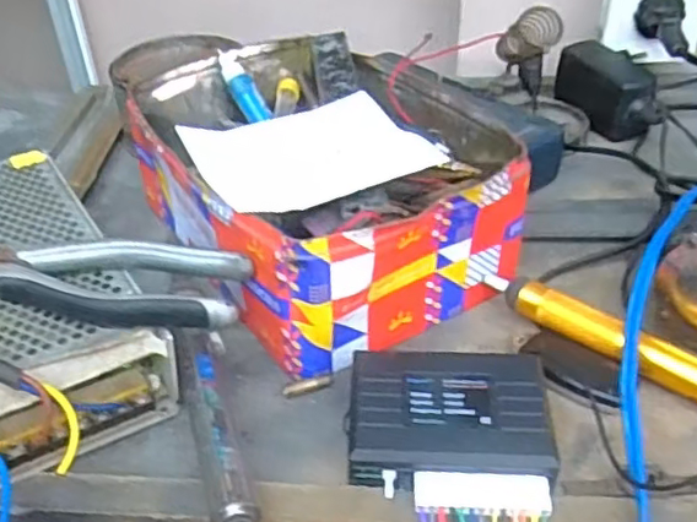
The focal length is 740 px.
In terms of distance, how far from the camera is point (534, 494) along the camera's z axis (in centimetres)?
30.3

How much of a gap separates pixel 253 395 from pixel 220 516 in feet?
0.276

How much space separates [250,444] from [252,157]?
148 millimetres

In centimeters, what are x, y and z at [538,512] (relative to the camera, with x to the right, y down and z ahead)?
(7.5, 10.0, 30.0)

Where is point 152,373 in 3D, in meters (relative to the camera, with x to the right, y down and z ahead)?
(-0.094, 0.054, 0.354)

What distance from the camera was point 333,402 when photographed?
0.359 meters

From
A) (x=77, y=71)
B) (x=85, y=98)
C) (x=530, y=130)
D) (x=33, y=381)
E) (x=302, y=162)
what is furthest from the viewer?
(x=77, y=71)

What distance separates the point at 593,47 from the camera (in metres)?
0.589

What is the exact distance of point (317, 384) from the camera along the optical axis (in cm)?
36.8

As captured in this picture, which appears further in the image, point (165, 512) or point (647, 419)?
point (647, 419)

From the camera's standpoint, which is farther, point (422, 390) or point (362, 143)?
point (362, 143)

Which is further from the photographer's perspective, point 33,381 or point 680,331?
point 680,331

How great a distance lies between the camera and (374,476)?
31.4 centimetres

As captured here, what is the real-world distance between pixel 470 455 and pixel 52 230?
24.4 centimetres

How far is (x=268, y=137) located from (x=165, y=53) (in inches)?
9.10

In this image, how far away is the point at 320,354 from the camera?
36.6 centimetres

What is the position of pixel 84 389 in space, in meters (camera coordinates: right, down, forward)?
(-0.119, 0.058, 0.330)

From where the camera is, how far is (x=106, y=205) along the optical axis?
518 mm

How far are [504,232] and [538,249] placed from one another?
6.9cm

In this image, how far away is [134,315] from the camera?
1.055 feet

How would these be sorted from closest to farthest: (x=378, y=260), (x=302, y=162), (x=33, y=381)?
(x=33, y=381) < (x=378, y=260) < (x=302, y=162)

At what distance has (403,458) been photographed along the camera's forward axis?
312 mm

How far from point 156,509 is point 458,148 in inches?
10.35
